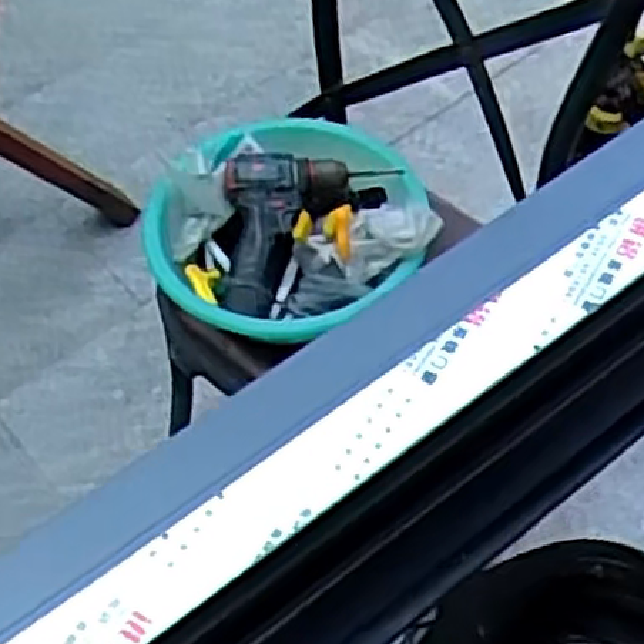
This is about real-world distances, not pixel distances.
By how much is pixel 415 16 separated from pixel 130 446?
1149 millimetres

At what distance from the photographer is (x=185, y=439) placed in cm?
32.3

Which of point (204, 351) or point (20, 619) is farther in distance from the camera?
point (204, 351)

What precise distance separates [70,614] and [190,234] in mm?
953

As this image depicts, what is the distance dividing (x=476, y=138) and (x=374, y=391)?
1731 millimetres

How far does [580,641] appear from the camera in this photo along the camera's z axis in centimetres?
136.8

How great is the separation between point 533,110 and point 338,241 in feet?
3.563

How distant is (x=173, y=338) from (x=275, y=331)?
8.24 inches

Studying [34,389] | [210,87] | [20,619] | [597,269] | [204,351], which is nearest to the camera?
[20,619]

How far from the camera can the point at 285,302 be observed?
3.847 feet

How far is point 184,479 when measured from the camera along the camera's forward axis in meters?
0.317

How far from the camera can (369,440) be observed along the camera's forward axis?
12.64 inches

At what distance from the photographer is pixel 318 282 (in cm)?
111.9

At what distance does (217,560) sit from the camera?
11.89 inches

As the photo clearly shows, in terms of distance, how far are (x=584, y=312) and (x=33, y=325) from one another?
1.598m

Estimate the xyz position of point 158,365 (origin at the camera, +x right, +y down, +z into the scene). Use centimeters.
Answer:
(-27.7, 7.4, 178.2)

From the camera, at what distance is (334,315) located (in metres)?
1.113

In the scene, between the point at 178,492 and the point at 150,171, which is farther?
the point at 150,171

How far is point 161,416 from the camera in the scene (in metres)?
1.703

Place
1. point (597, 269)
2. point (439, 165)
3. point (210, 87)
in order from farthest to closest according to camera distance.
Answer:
point (210, 87) → point (439, 165) → point (597, 269)

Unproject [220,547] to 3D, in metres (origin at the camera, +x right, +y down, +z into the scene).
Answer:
(-0.030, 0.066, 0.304)

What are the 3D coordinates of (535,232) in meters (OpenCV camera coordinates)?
(0.074, -0.031, 0.363)
